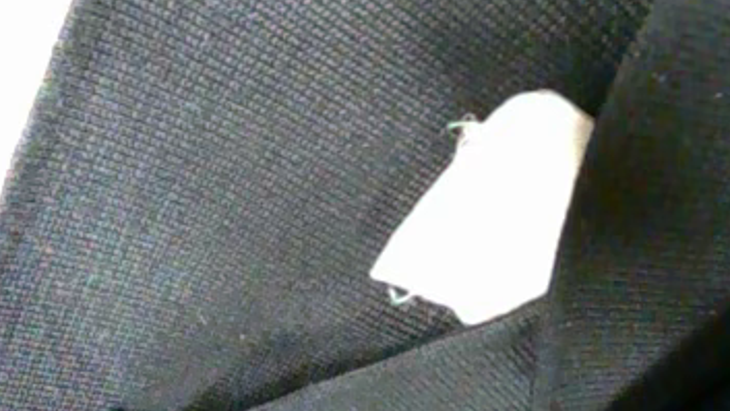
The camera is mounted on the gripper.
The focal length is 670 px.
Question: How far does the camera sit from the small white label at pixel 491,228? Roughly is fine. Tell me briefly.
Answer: Somewhere near 8 cm.

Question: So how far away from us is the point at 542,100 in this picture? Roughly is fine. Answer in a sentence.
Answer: That's 7 cm.

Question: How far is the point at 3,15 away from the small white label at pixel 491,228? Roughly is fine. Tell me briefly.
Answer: 6 cm or so.

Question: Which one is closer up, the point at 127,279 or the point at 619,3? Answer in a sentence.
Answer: Pretty sure it's the point at 619,3.

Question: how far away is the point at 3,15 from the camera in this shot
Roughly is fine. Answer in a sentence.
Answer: The camera is 8 cm from the point at 3,15.

